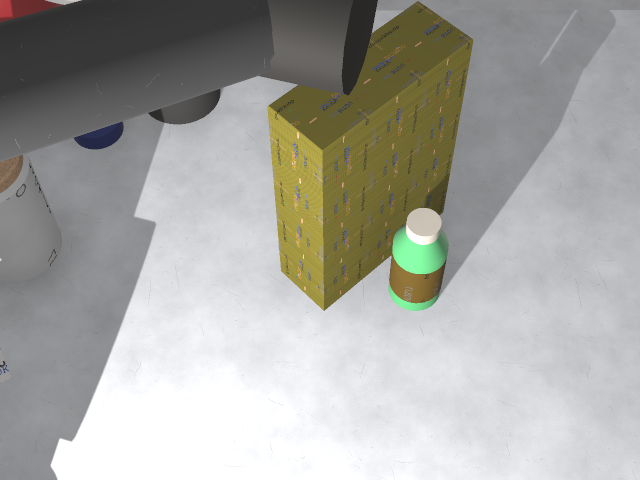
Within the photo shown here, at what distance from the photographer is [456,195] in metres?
0.97

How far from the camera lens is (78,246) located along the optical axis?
942 mm

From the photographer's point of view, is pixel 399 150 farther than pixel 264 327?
No

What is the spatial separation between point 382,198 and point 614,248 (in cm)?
26.3

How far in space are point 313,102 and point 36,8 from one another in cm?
50.0

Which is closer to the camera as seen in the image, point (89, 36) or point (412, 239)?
point (89, 36)

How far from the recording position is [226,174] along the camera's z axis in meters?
0.99

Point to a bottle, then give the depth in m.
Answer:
[418,261], 0.830 m

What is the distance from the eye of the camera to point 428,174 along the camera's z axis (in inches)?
34.20

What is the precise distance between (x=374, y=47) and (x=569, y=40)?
424mm

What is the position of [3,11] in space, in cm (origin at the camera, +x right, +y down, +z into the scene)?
(-36.3, -26.2, 108.6)

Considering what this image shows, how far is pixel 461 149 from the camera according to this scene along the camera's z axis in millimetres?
1005

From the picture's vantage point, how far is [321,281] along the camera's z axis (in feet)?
2.81

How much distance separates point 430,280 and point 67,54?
0.53 meters

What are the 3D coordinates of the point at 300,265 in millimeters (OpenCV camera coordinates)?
(-18, 23, 873)

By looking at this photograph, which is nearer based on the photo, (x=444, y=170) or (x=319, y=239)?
(x=319, y=239)

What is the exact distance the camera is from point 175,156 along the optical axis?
39.49 inches

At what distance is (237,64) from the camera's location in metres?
0.42
